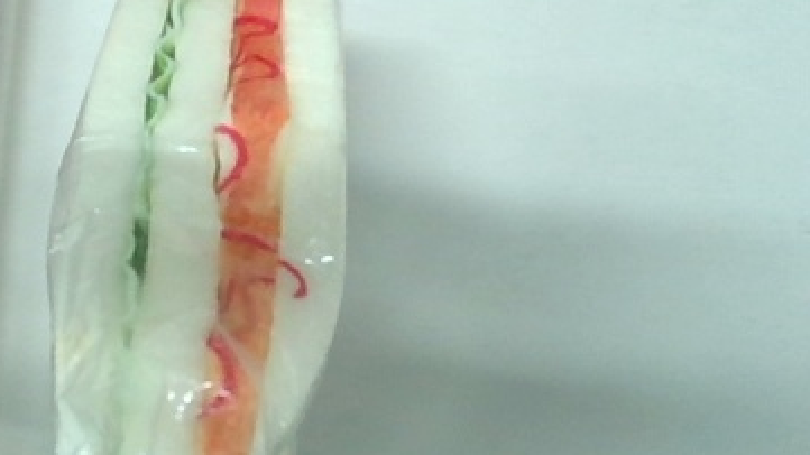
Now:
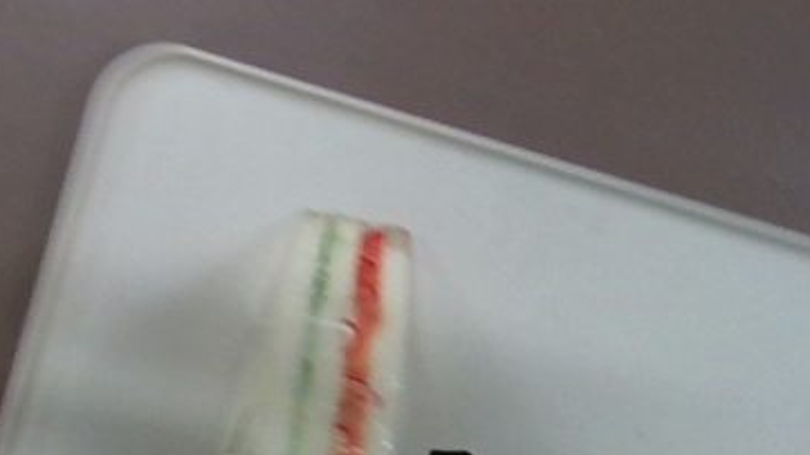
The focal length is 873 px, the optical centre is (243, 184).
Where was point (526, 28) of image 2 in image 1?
out of view
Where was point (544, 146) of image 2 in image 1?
out of view
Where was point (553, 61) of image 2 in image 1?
out of view
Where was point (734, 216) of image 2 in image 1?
out of view
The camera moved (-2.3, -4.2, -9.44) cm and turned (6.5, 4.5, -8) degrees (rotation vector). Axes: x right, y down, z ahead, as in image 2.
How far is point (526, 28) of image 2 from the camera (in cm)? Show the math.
Match in image 1: out of view, so can't triangulate
Depth ≈ 38.3 cm
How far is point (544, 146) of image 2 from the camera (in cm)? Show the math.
Match in image 1: out of view, so can't triangulate
Depth ≈ 38.6 cm
